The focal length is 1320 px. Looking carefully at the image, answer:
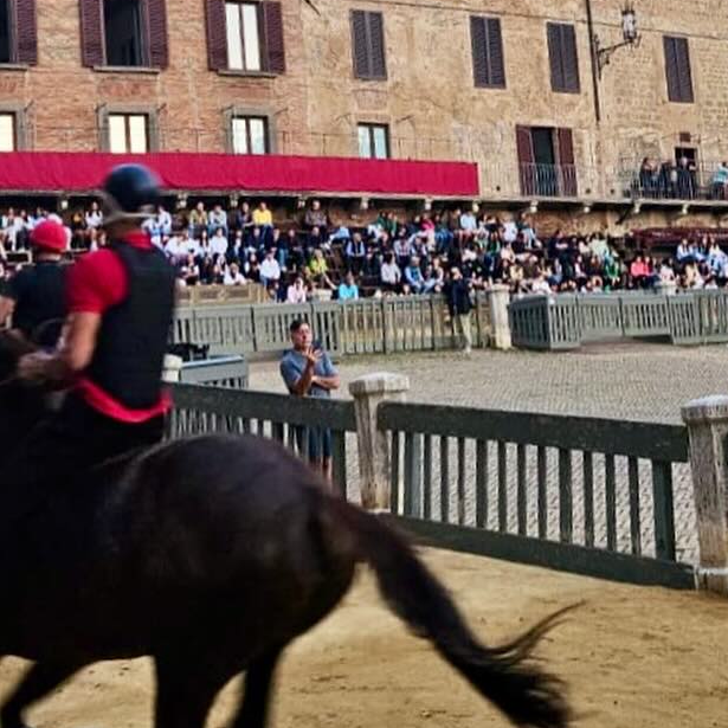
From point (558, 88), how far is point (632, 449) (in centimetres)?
3636

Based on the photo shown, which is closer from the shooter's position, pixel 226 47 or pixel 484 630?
pixel 484 630

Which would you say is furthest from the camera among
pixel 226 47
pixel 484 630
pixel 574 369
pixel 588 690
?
pixel 226 47

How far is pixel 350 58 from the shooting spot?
40.5 metres

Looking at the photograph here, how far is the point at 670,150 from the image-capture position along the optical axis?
150 ft

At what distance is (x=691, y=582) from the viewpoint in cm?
895

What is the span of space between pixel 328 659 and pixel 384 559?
3543 mm

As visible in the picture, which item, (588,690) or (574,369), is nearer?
(588,690)

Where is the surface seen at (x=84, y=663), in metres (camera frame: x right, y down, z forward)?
(-0.95, 1.01, 4.55)

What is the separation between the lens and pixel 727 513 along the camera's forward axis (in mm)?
8790

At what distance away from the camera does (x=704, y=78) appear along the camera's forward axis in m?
46.6

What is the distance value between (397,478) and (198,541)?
273 inches

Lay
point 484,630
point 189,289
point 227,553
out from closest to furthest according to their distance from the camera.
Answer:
1. point 227,553
2. point 484,630
3. point 189,289

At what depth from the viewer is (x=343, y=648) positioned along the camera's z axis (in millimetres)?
7847

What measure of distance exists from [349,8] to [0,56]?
10.9 meters

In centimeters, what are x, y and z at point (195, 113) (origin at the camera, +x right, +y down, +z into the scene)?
(-485, -727, 3799)

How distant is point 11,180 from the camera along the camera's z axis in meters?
33.9

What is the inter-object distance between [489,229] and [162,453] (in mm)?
35046

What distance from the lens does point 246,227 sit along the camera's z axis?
1368 inches

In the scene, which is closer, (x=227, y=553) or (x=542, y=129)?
(x=227, y=553)

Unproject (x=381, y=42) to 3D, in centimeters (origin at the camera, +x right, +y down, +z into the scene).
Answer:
(57, -1013, 4102)

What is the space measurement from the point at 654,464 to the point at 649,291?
21.1 meters

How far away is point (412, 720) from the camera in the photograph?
20.6 feet
